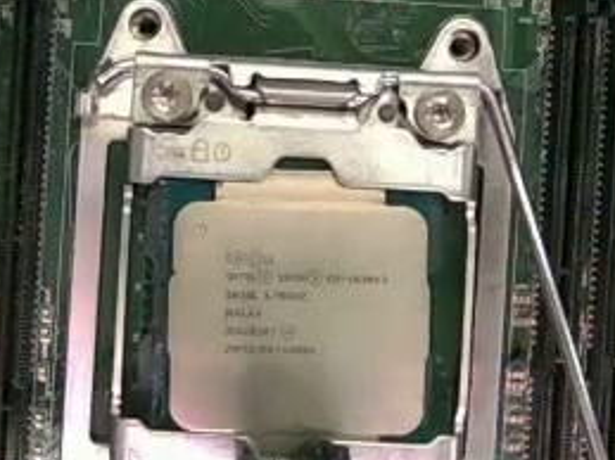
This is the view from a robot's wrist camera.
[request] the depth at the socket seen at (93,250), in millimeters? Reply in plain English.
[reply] The distance from the camera to the socket seen at (93,250) is 162 millimeters.
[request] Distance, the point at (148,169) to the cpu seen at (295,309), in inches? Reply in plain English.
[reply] The point at (148,169) and the cpu seen at (295,309) sit about 1.3 inches from each other.
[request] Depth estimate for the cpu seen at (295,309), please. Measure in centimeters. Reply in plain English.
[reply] The cpu seen at (295,309) appears at a camera distance of 16.0 centimeters.
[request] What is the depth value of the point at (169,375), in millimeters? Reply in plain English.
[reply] The point at (169,375) has a depth from the camera of 162 millimeters.
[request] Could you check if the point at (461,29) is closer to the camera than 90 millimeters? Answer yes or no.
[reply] No.
